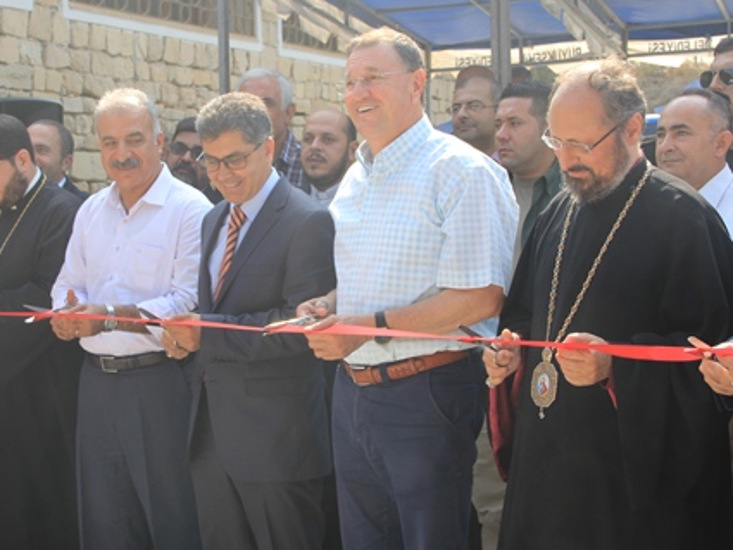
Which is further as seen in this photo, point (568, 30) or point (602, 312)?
point (568, 30)

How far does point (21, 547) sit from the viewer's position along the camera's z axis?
180 inches

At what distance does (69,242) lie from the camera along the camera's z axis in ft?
14.9

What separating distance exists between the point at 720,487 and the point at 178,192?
253cm

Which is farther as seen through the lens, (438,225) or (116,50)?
(116,50)

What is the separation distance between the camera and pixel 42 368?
15.1ft

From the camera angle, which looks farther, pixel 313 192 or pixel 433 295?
pixel 313 192

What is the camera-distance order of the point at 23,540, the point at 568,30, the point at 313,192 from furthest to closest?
the point at 568,30 > the point at 313,192 > the point at 23,540

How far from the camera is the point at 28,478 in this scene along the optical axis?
4.60m

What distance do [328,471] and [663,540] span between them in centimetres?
138

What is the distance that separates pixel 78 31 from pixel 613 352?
813 centimetres

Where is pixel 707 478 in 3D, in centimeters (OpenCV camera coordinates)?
(93, 56, 287)

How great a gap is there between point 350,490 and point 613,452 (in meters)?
1.02

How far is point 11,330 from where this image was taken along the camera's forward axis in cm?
444

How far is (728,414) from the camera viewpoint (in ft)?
9.59

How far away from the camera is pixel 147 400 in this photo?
4202mm

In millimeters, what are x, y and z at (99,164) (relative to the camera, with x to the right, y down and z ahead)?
(-2668, -1102, 10202)

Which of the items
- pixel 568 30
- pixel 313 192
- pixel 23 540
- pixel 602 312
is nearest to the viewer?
pixel 602 312

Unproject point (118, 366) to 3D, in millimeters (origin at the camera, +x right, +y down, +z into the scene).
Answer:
(-1025, 377, 4224)

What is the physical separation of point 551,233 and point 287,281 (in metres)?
1.04

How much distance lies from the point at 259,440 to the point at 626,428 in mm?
1422

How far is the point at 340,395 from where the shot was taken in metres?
3.58

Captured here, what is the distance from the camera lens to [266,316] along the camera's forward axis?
3.71m
